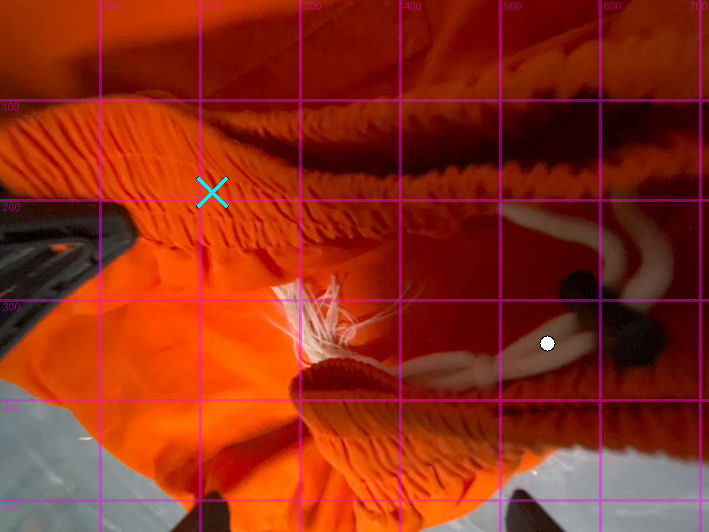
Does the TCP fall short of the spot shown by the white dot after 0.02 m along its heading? no
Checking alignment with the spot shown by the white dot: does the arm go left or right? right
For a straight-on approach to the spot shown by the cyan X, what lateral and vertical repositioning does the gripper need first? 0.04 m to the left, then 0.07 m up
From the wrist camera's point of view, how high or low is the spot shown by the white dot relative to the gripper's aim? 0.04 m up
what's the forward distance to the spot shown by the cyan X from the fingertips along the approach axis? 0.05 m
